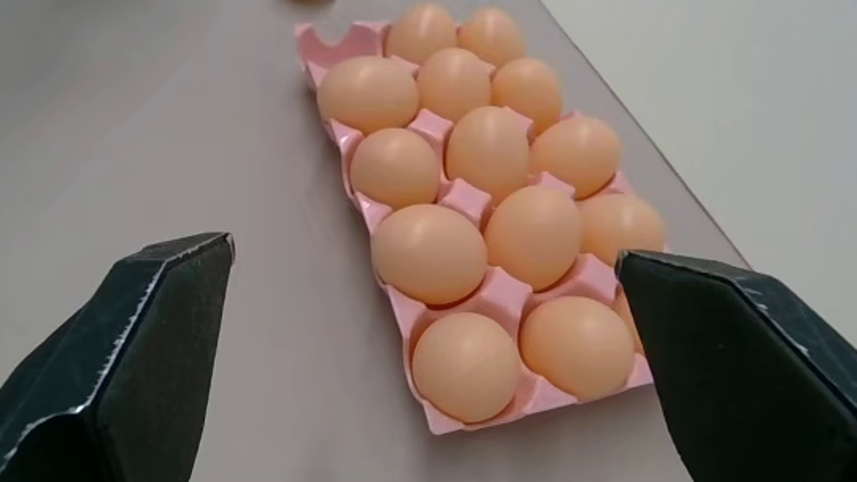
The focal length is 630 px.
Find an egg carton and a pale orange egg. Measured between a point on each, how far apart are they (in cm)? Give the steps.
Egg carton: pixel (502, 297), depth: about 24.1 cm
Pale orange egg: pixel (368, 94), depth: about 29.0 cm
Offset across the image: about 10.2 cm
Depth offset = 29.0 - 24.1 = 4.9 cm
Straight-line distance = sqrt(offset across the image^2 + depth offset^2) = sqrt(10.2^2 + 4.9^2) = 11.3 cm
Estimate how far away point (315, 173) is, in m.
0.309
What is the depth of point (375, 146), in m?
0.264
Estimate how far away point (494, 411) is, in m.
0.214
